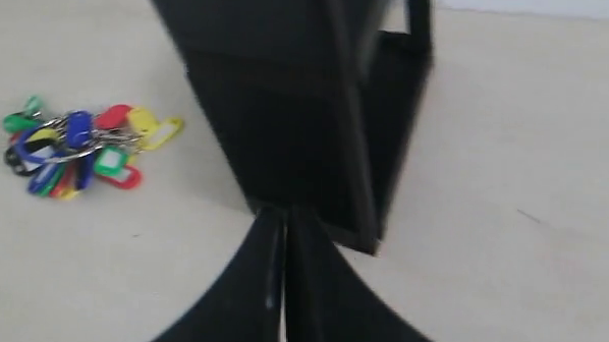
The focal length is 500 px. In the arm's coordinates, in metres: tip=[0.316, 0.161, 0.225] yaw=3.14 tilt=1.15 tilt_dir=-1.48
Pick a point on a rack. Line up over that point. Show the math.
Rack: pixel (299, 58)
Spot straight below the gripper: below the image
Offset right in the image ≈ -0.004 m
Offset up in the image ≈ 0.143 m
Image right, in the arm's axes = (cos(yaw), sin(yaw)) = (cos(3.14), sin(3.14)) = (-1.000, 0.002)
Image up, in the arm's axes = (-sin(yaw), cos(yaw)) = (-0.002, -1.000)
Move = offset right × image right + offset up × image up = -0.004 × (-1.000, 0.002) + 0.143 × (-0.002, -1.000) = (0.004, -0.143) m
Goal = tip + move = (0.316, 0.161) + (0.004, -0.143) = (0.320, 0.018) m
Length of the move = √(0.004² + (-0.143)²) = 0.143 m
Lined up before the move (within 0.02 m)? 0.143 ≥ 0.02, so no
